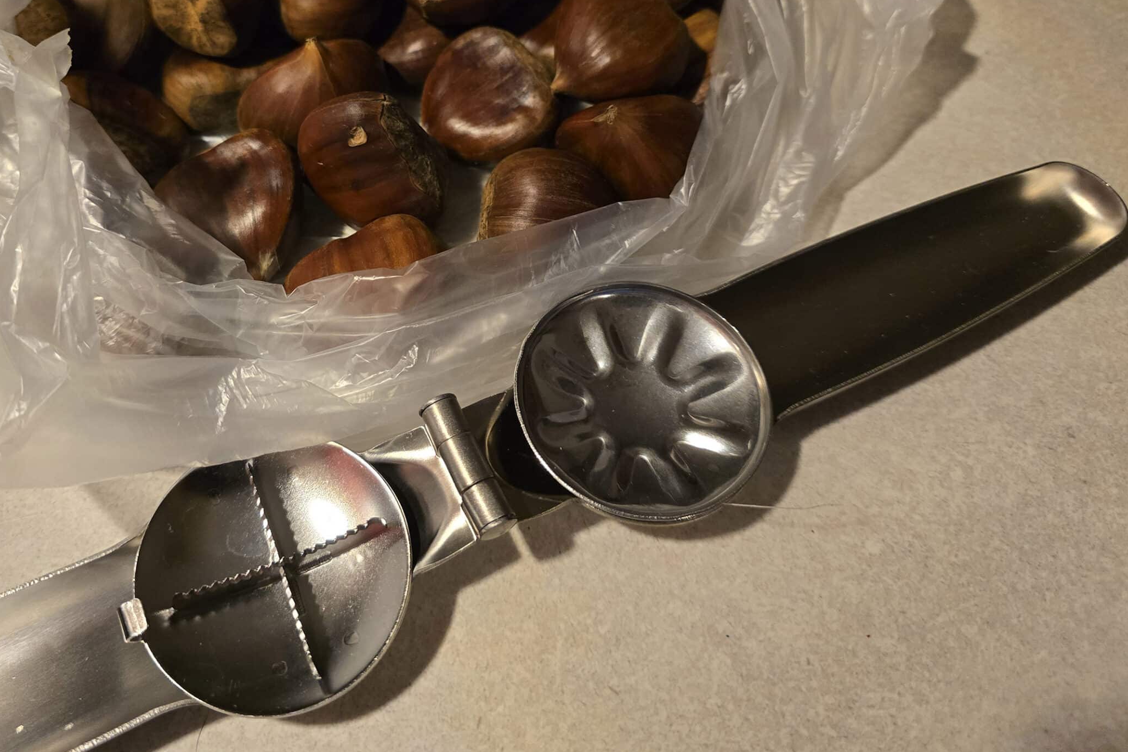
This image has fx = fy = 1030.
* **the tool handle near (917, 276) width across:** 2.6 cm
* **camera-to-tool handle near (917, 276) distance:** 19.9 cm
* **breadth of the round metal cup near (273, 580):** 4.8 cm
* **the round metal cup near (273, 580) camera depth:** 17.2 cm
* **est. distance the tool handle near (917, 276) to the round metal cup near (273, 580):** 13.2 cm
